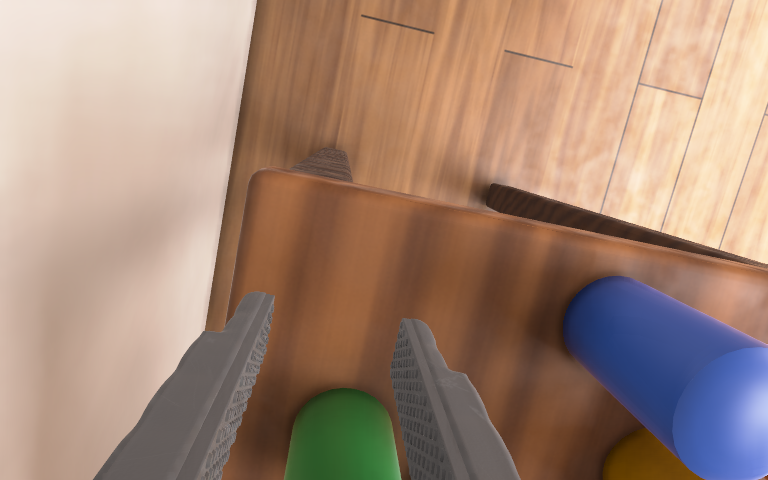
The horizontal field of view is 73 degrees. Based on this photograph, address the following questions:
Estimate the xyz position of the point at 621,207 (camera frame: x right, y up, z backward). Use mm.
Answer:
(492, 67, -1073)

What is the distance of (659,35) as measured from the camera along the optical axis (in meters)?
1.010

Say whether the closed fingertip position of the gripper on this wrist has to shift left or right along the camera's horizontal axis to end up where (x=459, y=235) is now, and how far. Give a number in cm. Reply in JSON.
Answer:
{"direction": "right", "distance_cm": 5.7}

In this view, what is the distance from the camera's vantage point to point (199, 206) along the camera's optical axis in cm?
81.8

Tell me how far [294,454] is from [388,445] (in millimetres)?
42

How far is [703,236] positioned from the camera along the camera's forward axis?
1100mm

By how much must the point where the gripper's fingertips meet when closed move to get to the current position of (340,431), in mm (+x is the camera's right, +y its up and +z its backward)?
(1, -46, -21)

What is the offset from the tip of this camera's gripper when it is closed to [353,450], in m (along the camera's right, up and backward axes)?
(0.007, -0.049, -0.008)

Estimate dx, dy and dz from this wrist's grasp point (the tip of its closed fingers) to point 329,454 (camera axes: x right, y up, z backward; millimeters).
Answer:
(-2, -49, -5)

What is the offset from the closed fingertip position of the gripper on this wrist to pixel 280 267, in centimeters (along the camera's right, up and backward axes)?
(-3.0, 2.4, -4.5)

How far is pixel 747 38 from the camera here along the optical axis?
1024 millimetres

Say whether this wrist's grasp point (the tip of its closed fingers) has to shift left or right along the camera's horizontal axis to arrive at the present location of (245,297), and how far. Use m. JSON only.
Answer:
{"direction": "left", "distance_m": 0.031}

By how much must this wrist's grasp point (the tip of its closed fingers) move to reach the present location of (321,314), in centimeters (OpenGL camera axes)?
(-1.1, 0.1, -5.1)

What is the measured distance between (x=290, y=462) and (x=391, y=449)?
0.045 m

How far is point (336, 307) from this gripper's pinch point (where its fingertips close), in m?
0.051

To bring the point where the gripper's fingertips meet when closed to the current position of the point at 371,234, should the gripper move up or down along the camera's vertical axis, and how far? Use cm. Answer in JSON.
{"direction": "up", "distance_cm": 4.0}

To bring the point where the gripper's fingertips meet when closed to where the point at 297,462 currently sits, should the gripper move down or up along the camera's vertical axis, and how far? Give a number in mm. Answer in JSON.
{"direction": "down", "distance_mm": 56}

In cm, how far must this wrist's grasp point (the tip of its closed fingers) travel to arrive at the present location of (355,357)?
6.1

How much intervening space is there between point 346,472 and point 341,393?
2.44 inches

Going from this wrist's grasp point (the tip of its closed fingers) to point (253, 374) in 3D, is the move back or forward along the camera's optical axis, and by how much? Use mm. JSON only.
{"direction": "back", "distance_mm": 34}
